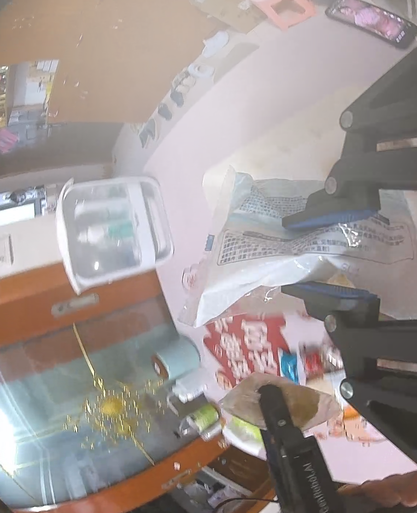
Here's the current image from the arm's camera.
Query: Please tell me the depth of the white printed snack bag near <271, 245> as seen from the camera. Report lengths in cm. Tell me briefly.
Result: Maybe 10.3 cm.
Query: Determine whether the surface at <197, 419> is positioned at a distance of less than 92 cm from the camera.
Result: Yes
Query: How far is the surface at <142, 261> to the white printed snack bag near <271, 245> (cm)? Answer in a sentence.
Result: That's roughly 48.9 cm.
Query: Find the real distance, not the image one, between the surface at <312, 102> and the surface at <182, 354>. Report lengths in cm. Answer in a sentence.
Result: I get 70.5 cm.
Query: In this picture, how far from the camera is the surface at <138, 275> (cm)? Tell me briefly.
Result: Estimated at 72.5 cm.
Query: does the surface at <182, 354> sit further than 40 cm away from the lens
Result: Yes
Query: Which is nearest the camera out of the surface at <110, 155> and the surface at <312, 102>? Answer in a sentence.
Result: It looks like the surface at <312, 102> is nearer.
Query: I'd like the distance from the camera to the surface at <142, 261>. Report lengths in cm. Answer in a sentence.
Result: That's 55.0 cm.
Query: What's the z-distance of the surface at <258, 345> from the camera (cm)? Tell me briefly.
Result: Depth: 46.9 cm.
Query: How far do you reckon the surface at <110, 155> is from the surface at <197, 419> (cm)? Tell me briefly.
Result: Looks like 337.1 cm.
